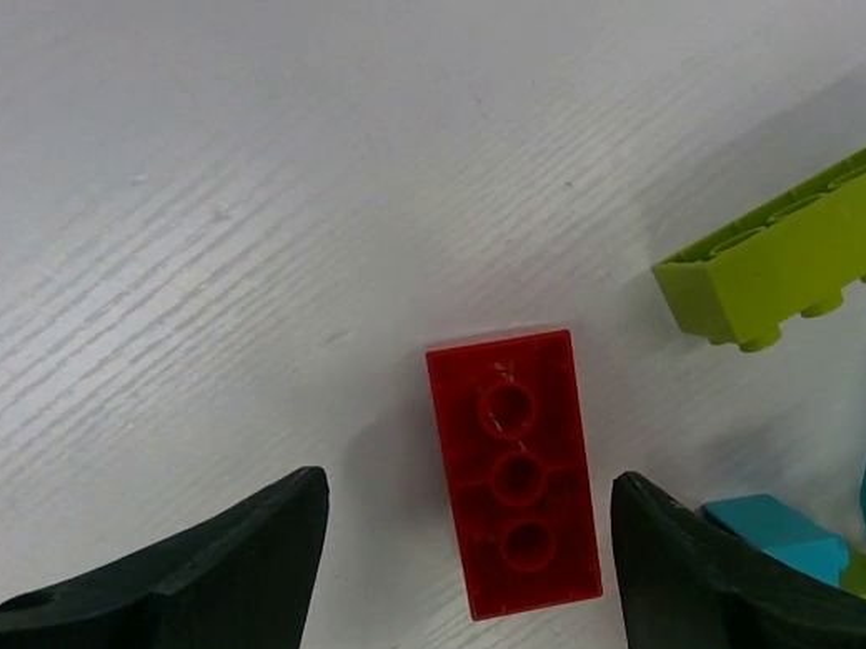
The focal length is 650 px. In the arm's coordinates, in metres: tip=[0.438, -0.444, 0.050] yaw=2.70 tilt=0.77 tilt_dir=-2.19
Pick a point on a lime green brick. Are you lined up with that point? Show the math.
Lime green brick: at (848, 225)
Going straight down, the gripper lands at: (463, 483)
Error right in the image ≈ 0.076 m
Error up in the image ≈ 0.056 m
Image right, in the arm's axes = (cos(yaw), sin(yaw)) = (cos(2.70), sin(2.70)) = (-0.904, 0.427)
Image up, in the arm's axes = (-sin(yaw), cos(yaw)) = (-0.427, -0.904)
Move = error right × image right + error up × image up = 0.076 × (-0.904, 0.427) + 0.056 × (-0.427, -0.904) = (-0.093, -0.018) m
Target = tip + move = (0.438, -0.444) + (-0.093, -0.018) = (0.345, -0.462) m
Distance to move = √((-0.093)² + (-0.018)²) = 0.095 m
Lined up (within 0.02 m)? 0.095 ≥ 0.02, so no
